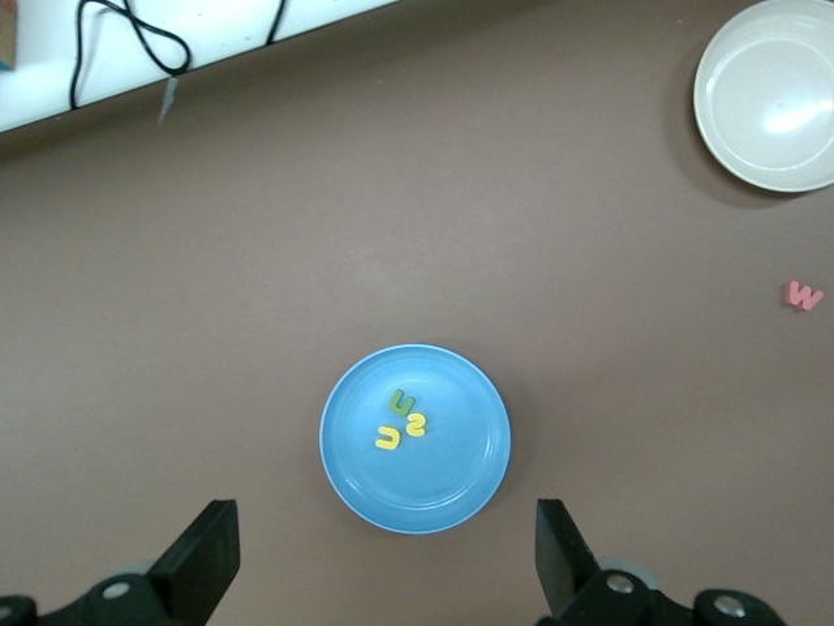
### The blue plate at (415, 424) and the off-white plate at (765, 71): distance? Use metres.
0.526 m

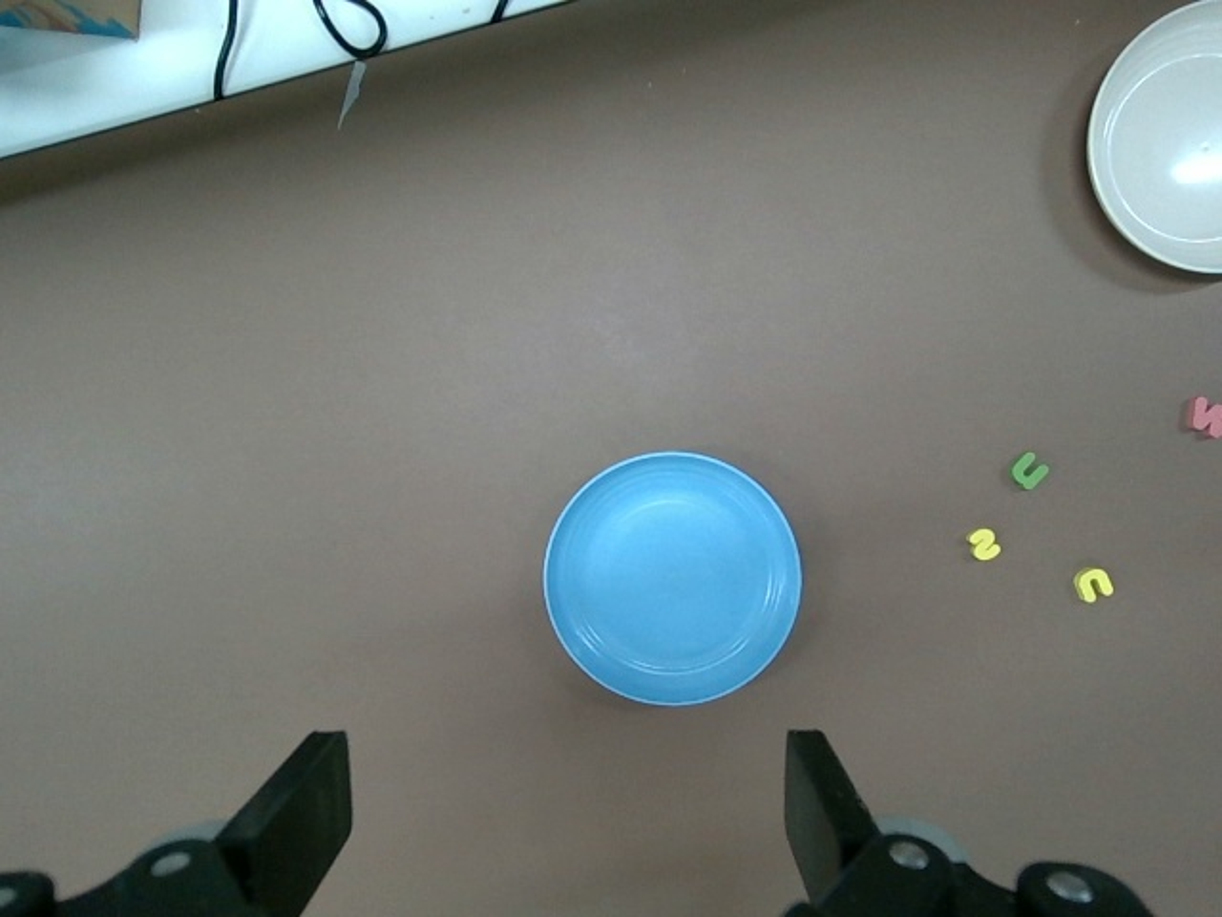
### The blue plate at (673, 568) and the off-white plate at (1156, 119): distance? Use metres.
0.502 m

